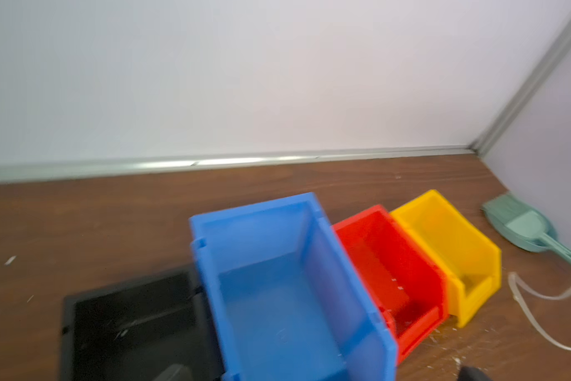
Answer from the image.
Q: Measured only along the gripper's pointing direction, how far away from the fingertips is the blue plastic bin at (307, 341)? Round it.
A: 8 in
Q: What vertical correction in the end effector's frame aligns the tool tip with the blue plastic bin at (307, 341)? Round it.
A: down by 9 in
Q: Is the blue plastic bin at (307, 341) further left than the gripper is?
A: yes
